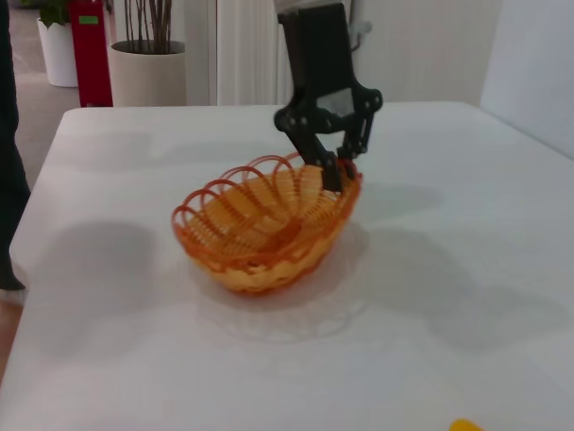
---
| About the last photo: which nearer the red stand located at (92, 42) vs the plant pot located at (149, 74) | the plant pot |
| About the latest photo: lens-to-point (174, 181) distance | 57.8cm |
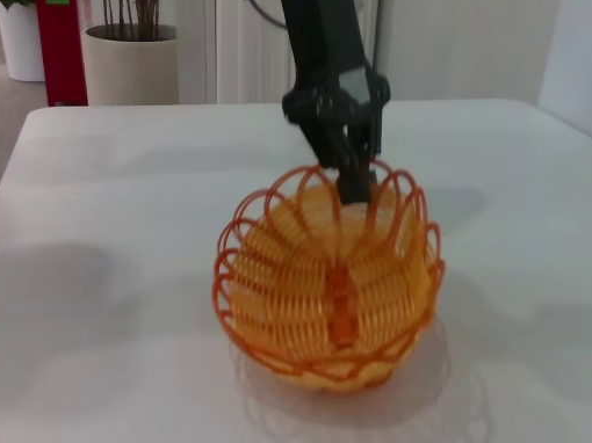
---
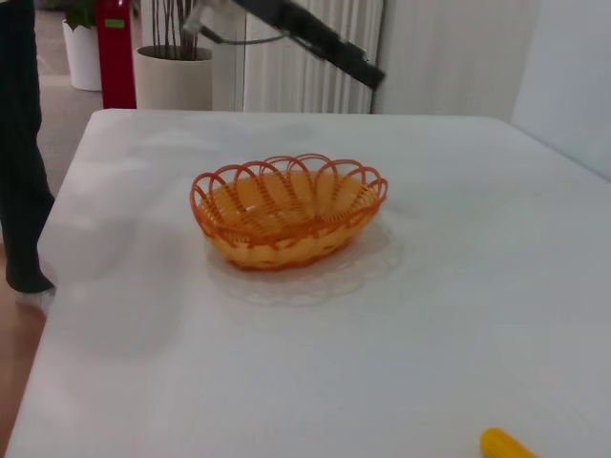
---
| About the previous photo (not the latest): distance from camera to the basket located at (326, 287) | 40.2cm |
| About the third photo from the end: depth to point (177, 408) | 30.4cm |
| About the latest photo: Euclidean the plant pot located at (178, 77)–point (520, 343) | 208.4cm |
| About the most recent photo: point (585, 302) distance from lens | 42.9cm |
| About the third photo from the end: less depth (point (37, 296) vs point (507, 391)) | point (507, 391) |
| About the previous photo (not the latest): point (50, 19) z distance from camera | 316.9cm |
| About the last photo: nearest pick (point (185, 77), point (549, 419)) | point (549, 419) |
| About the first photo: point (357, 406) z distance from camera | 31.1cm |
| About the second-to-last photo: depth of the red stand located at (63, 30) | 319.6cm |
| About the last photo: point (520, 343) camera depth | 37.8cm |
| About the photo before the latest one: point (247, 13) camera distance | 181.5cm |
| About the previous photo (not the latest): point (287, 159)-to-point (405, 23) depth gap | 101.4cm |
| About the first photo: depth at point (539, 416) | 31.0cm |
